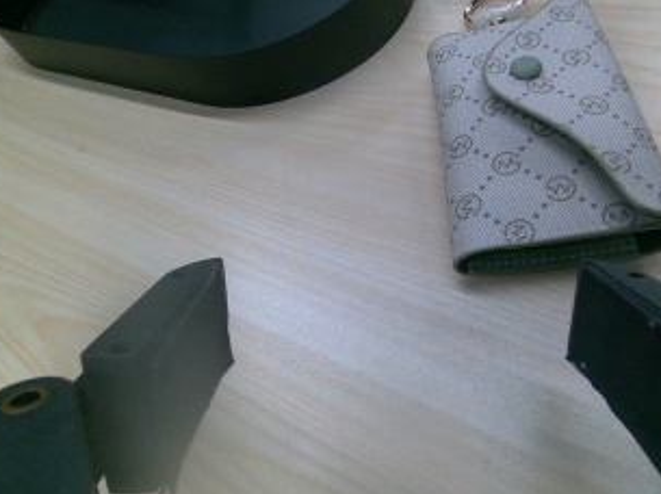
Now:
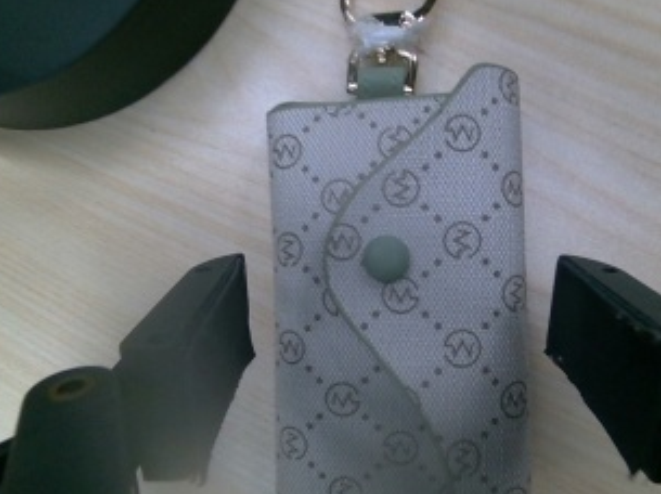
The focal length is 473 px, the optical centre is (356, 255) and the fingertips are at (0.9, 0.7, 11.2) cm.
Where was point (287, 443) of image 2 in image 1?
[463, 209]
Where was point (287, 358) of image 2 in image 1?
[458, 155]
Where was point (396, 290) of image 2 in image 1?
[536, 83]
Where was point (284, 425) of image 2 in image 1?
[462, 196]
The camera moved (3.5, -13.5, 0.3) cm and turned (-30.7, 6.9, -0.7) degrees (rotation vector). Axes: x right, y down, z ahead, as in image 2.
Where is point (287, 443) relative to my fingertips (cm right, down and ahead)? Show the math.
In image 1: (463, 209)
Lens distortion: small
Without the rotation = (463, 209) rotated by (30.7, -6.9, 0.7) degrees = (423, -86)
Parallax in y = -86 - 443 = -529 px
Pixels from centre = -86 - 255 = -341 px
Depth = (focal length * move down - pixels from centre * move ahead) / parallax = (473 * (-13.5) - (-341) * 0.3) / (-529) = (-6385.5 - (-102.3)) / (-529) = -6283.2 / (-529) = 11.9 cm
Right of the camera = (x - centre x) * depth / focal length = (287 - 356) * 11.9 / 473 = -1.7 cm
Down from the camera = (y - centre y) * depth / focal length = (443 - 255) * 11.9 / 473 = 4.7 cm
Offset = (right, down, depth) - fingertips = (-1.7, 4.7, 11.9) - (0.9, 0.7, 11.2) = (-2.6, 4.0, 0.7) cm
Would the fingertips close on that exact spot? no
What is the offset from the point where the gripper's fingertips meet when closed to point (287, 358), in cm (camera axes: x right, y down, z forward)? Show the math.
In image 1: (458, 155)
Lens distortion: small
Without the rotation = (458, 155) rotated by (30.7, -6.9, 0.7) degrees = (425, -172)
Parallax in y = -172 - 358 = -530 px
Pixels from centre = -172 - 255 = -427 px
Depth = (focal length * move down - pixels from centre * move ahead) / parallax = (473 * (-13.5) - (-427) * 0.3) / (-530) = (-6385.5 - (-128.1)) / (-530) = -6257.4 / (-530) = 11.8 cm
Right of the camera = (x - centre x) * depth / focal length = (287 - 356) * 11.8 / 473 = -1.7 cm
Down from the camera = (y - centre y) * depth / focal length = (358 - 255) * 11.8 / 473 = 2.6 cm
Offset = (right, down, depth) - fingertips = (-1.7, 2.6, 11.8) - (0.9, 0.7, 11.2) = (-2.6, 1.9, 0.6) cm
Would the fingertips close on that exact spot? no
